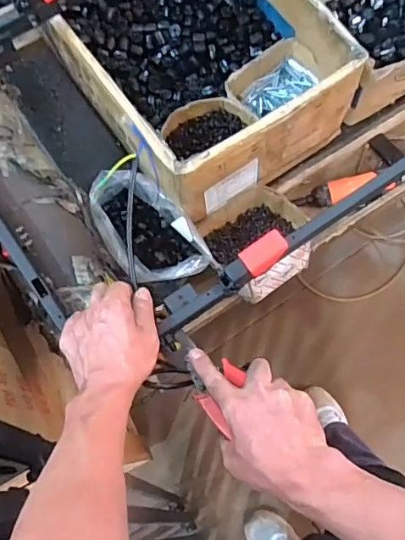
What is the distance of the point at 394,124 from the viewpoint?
3.043ft

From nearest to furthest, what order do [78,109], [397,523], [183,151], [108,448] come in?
[397,523], [108,448], [183,151], [78,109]

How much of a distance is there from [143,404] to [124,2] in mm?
928

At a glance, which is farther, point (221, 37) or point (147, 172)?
point (221, 37)

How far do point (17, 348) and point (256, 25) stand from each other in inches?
26.51

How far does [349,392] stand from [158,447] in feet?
1.880

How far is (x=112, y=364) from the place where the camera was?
0.501 metres

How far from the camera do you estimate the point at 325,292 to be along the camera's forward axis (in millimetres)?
1466

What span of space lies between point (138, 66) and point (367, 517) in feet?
2.663

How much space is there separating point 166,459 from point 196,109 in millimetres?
920

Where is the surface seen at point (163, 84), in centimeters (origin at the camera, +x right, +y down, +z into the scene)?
(-6.5, -32.2, 90.2)

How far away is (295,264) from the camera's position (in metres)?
0.773

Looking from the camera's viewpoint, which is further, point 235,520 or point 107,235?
point 235,520

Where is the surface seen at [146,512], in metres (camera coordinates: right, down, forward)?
(-0.135, 0.591, 1.158)

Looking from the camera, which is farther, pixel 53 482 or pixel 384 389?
pixel 384 389

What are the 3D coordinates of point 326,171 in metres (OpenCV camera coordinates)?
(0.229, -0.175, 0.901)

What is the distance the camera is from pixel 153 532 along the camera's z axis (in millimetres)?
1153

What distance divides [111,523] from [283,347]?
3.725ft

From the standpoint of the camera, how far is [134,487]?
3.804ft

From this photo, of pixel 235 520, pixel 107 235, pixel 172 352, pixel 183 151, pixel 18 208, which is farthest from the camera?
pixel 235 520

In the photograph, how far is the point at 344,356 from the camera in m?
1.423

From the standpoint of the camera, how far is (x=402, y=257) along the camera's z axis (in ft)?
4.933

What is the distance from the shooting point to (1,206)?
2.167 ft
